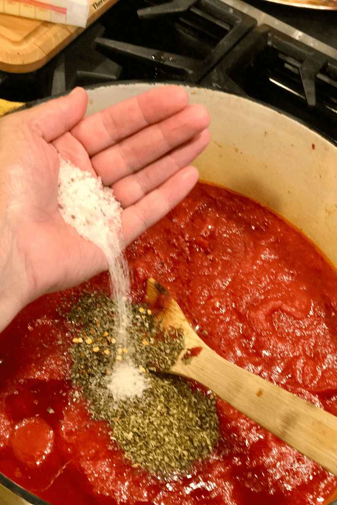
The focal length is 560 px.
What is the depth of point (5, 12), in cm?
48.5
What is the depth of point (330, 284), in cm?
44.6
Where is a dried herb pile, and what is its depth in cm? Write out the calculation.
Position in the image: (162, 402)
Endpoints: (80, 298), (191, 461)
Size in the image = √((191 - 80)² + (461 - 298)²) = 197 px
Physical size ≈ 13.5 cm
Distance = focal length · physical size / size in the image = 560 · 13.5 / 197 = 38.4 cm
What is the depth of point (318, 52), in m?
0.470
